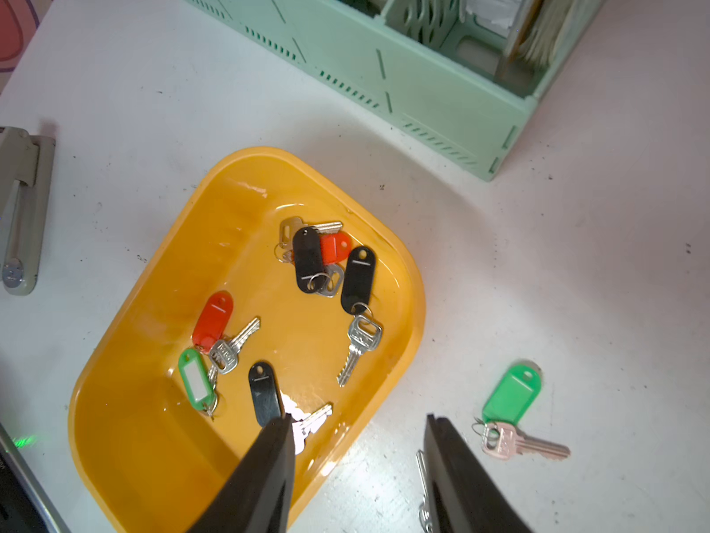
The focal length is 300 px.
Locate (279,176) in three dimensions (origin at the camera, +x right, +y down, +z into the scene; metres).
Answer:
(-0.052, -0.058, 0.208)

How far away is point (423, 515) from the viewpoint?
8.32 inches

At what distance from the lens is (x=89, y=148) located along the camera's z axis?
309 millimetres

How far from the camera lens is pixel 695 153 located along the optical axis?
18.1 cm

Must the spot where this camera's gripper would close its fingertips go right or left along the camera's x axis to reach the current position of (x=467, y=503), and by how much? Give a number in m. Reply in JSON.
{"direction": "right", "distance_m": 0.019}

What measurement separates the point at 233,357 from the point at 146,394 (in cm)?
7.7

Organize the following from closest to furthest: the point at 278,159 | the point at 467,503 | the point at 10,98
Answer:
the point at 467,503 → the point at 278,159 → the point at 10,98

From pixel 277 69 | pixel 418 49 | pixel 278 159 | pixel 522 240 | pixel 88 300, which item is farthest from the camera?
pixel 88 300

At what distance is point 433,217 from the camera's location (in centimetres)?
22.0

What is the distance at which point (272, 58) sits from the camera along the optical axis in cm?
26.2

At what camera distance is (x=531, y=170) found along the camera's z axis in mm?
205

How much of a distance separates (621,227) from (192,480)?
14.21 inches

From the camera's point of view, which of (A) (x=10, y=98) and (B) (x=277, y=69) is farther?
(A) (x=10, y=98)

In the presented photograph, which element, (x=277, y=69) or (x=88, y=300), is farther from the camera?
(x=88, y=300)

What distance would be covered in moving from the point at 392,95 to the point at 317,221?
0.327ft

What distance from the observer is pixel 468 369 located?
0.209 metres

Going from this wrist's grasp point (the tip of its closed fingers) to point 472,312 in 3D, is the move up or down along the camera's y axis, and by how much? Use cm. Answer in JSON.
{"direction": "up", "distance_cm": 2.0}

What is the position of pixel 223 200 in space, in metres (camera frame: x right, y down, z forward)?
(-0.091, -0.043, 0.211)

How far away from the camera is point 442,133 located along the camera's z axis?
0.629ft

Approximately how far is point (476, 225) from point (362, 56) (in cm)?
12.6

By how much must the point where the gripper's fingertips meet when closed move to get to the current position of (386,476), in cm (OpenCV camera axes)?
(2.0, 9.4, 12.5)

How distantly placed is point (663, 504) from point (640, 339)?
0.094 m

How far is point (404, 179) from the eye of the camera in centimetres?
22.7

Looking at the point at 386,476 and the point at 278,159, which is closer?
the point at 278,159

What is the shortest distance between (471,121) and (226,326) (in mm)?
231

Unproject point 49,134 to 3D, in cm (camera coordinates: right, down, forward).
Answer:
(-32.2, -13.0, 32.4)

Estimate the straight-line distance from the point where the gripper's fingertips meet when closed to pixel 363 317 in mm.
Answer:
131
